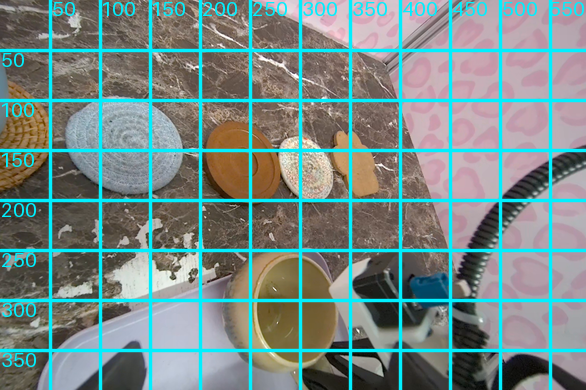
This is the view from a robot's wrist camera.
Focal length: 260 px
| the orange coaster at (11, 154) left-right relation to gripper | Left |
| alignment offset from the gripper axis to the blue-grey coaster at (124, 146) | 141mm left, 22mm up |
